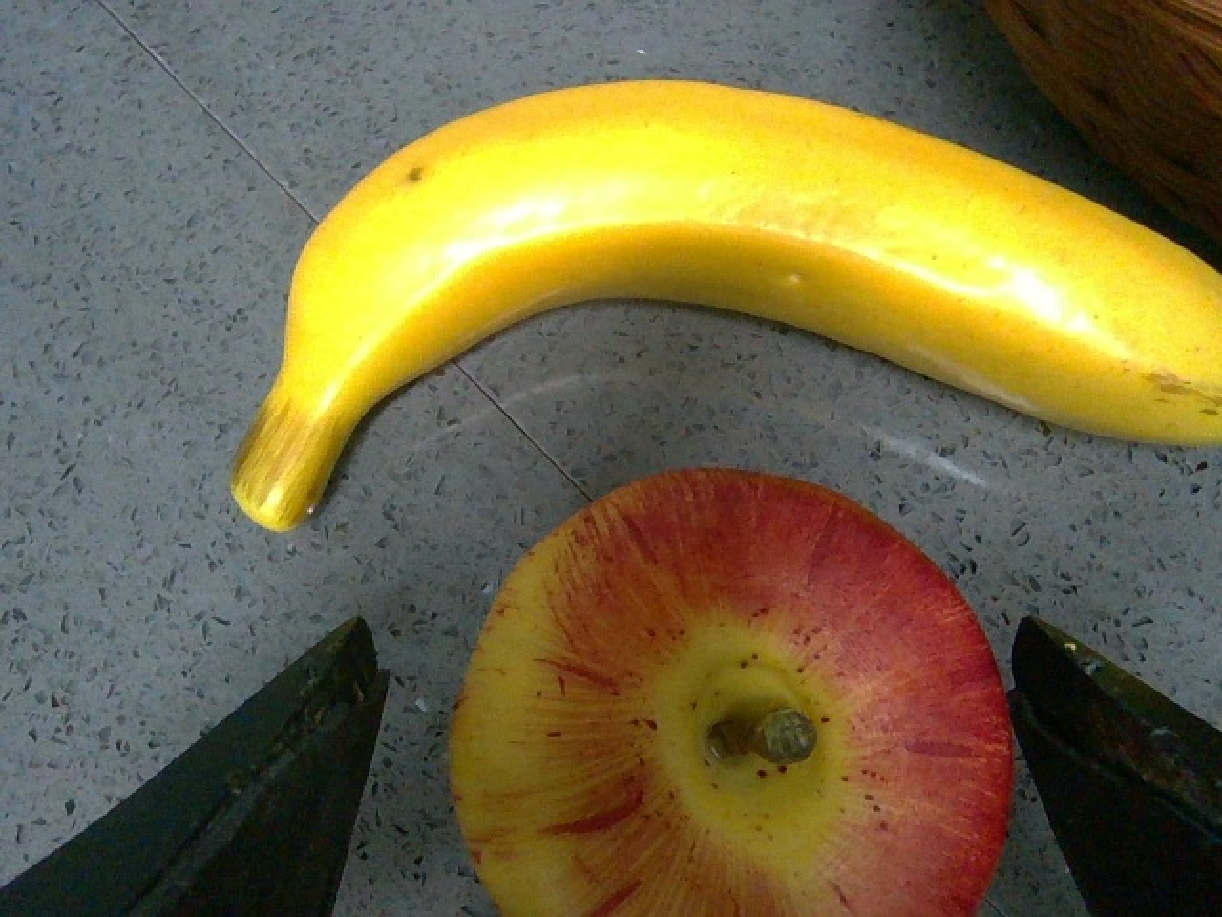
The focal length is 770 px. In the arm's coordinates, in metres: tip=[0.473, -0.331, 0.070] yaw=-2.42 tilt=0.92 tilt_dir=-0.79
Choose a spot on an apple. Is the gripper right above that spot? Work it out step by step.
Apple: at (737, 707)
Spot straight below the gripper: (678, 630)
Offset right in the image ≈ 0.006 m
Offset up in the image ≈ -0.010 m
Image right, in the arm's axes = (cos(yaw), sin(yaw)) = (cos(-2.42), sin(-2.42)) = (-0.751, -0.661)
Image up, in the arm's axes = (-sin(yaw), cos(yaw)) = (0.661, -0.751)
Move = offset right × image right + offset up × image up = 0.006 × (-0.751, -0.661) + (-0.010) × (0.661, -0.751) = (-0.011, 0.004) m
Goal = tip + move = (0.473, -0.331) + (-0.011, 0.004) = (0.462, -0.327) m
Length of the move = √((-0.011)² + 0.004²) = 0.012 m
Lined up (within 0.02 m)? 0.012 < 0.02, so yes
